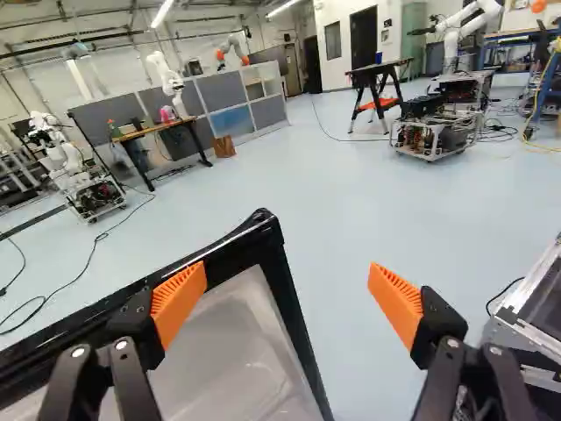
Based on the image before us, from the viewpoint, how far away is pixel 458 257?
1094 millimetres

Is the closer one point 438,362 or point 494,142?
point 438,362

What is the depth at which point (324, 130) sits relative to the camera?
3.79 meters

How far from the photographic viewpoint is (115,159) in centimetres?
293.3

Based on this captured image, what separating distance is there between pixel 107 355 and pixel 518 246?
63.75 inches

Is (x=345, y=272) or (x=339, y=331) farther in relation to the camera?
(x=345, y=272)

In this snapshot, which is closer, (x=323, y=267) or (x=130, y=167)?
(x=323, y=267)

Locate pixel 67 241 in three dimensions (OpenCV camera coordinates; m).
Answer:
(-2.430, 0.243, 2.229)

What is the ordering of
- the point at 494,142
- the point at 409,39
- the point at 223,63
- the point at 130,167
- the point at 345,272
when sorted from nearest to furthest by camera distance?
the point at 345,272, the point at 494,142, the point at 130,167, the point at 223,63, the point at 409,39

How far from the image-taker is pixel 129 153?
112.64 inches

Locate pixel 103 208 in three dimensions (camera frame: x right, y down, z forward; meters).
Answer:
(-2.243, -0.134, 2.498)

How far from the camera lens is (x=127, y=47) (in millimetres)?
5989

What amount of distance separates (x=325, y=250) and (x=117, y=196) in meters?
2.68

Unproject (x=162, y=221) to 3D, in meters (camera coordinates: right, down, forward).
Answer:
(-1.288, 0.022, 2.121)

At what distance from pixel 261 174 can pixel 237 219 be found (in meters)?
0.97

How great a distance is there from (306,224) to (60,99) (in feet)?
27.95

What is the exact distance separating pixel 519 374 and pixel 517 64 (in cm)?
592.6

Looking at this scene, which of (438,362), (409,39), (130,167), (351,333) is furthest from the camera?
(409,39)

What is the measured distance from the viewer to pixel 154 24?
5.89 meters

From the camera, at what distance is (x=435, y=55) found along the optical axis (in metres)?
6.37

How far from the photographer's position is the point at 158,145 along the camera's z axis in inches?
127.63

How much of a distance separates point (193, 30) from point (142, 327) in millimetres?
9589

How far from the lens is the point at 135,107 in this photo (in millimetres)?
2907
